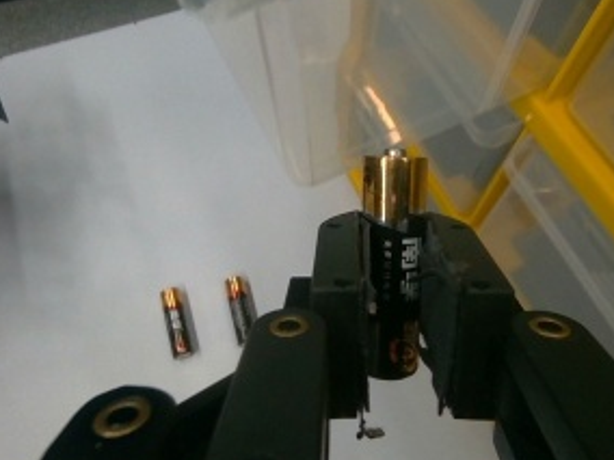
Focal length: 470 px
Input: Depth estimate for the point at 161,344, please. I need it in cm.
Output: The depth is 34.2 cm.
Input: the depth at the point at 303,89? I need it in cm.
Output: The camera is 10.6 cm from the point at 303,89.
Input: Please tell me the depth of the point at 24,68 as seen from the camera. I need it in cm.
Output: About 45.7 cm from the camera.
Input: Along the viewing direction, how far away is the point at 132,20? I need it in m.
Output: About 1.271 m.
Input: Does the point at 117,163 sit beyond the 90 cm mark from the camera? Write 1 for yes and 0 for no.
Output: 0
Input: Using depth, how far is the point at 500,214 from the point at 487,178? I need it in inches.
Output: That's roughly 0.7 in.
